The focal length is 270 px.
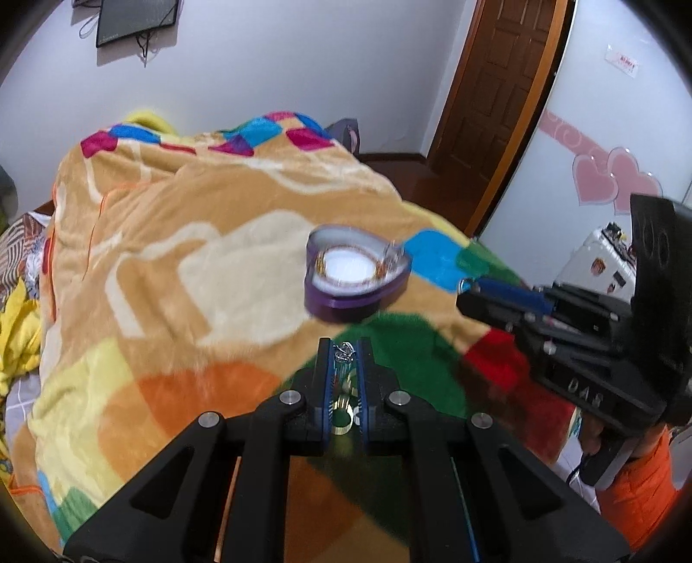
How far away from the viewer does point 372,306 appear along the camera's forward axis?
0.215 metres

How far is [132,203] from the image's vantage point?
0.322 m

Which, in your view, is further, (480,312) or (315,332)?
(315,332)

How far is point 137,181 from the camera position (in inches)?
14.18

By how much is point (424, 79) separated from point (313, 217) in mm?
1953

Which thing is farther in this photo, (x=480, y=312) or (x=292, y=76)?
(x=292, y=76)

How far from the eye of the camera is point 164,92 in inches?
31.54

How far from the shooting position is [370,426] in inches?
2.74

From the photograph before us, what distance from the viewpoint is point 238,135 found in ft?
2.040

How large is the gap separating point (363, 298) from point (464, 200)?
1.948m

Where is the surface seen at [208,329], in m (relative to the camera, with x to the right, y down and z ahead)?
(-0.113, 0.041, 0.195)

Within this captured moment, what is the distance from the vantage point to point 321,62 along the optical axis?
43.99 inches

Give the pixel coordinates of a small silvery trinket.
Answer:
(343, 351)

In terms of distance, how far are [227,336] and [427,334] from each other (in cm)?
16.1

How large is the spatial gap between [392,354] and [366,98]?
1.764 meters

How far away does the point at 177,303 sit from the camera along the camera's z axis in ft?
0.651

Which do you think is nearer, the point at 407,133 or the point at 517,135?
the point at 517,135

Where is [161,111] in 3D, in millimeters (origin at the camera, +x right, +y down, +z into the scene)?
(-896, -815, 867)
